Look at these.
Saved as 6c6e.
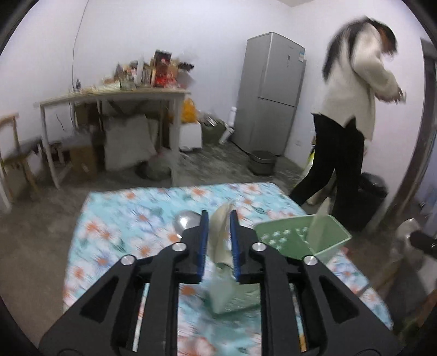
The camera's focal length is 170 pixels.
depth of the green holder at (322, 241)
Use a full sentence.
In camera coordinates, the green holder at (322, 241) has a depth of 20.6 cm.
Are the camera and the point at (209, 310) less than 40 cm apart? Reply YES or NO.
YES
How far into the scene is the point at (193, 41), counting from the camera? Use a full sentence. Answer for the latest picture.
The distance from the camera to the point at (193, 41) is 169.1 cm.
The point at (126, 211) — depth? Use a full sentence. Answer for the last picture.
Measured from the camera, the point at (126, 211) is 31.5 cm away.
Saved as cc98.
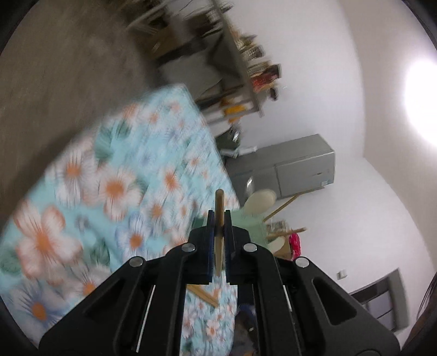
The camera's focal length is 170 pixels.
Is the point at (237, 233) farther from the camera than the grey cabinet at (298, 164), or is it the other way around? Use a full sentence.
From the camera's viewpoint, the farther of the point at (237, 233) and the grey cabinet at (298, 164) is the grey cabinet at (298, 164).
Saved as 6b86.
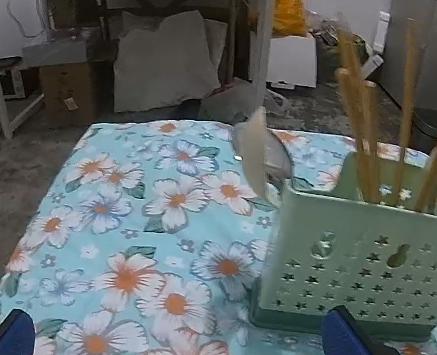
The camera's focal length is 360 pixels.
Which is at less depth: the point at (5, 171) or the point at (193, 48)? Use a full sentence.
Of the point at (5, 171) and the point at (193, 48), nearest the camera position is the point at (5, 171).
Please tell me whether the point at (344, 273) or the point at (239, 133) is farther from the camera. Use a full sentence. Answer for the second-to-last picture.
For the point at (344, 273) versus the point at (239, 133), the deeper object is the point at (239, 133).
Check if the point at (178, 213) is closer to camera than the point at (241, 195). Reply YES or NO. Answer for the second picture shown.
YES
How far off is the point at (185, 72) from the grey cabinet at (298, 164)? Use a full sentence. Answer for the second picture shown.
The distance from the grey cabinet at (298, 164) to the point at (185, 72) is 175.4 cm.
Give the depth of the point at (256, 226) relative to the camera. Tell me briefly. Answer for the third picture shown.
The point at (256, 226) sits 37.1 cm from the camera.
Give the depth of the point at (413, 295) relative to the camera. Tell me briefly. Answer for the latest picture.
The point at (413, 295) is at a depth of 25.1 cm.
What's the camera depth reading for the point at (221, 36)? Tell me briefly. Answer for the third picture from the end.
The depth of the point at (221, 36) is 173.6 cm.
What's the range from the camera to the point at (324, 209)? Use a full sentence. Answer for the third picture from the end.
Along the camera's viewing axis, the point at (324, 209) is 18.0 cm out.
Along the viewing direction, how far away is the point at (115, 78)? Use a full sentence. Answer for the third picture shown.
The z-distance from the camera to the point at (115, 78) is 156.0 cm.
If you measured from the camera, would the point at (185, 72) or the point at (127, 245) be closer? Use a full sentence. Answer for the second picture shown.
Of the point at (185, 72) and the point at (127, 245), the shallower in depth is the point at (127, 245).
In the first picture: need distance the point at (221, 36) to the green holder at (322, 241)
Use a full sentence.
The direct distance between the point at (221, 36) and the green holder at (322, 241) works out to 252.1 cm.
